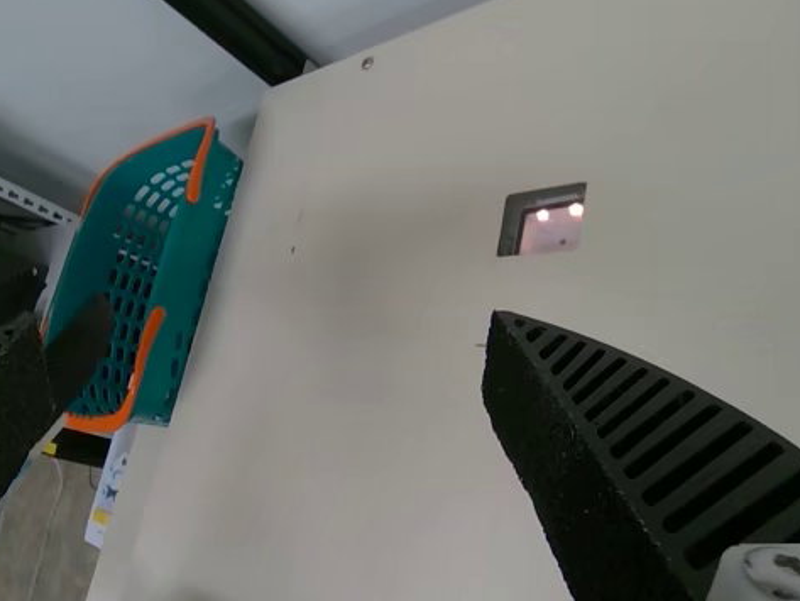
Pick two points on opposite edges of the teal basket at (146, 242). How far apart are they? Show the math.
Physical size ≈ 39.4 cm
Edge pixels: (91, 430), (177, 129)
Apparent size = sqrt((177 - 91)^2 + (430 - 129)^2) = 313 px
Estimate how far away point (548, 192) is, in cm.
47.8
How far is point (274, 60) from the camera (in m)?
0.765
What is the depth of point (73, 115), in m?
1.135
